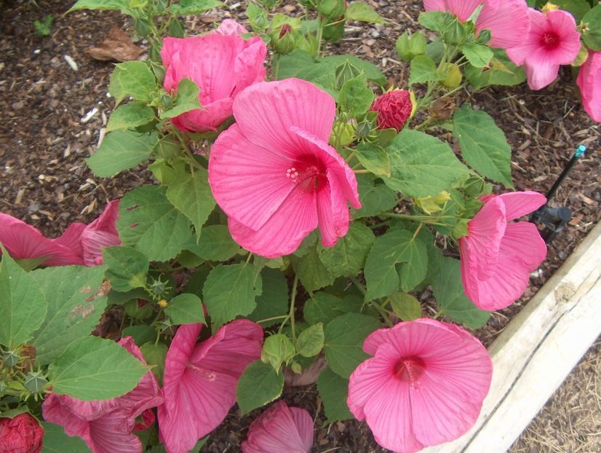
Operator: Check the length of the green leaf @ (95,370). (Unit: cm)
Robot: 9.6
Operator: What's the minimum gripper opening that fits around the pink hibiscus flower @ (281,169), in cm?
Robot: 17.3
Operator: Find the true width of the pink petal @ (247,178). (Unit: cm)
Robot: 8.2
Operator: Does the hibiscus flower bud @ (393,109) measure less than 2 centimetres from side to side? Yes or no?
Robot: no
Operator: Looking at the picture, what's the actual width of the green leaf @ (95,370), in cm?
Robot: 6.1
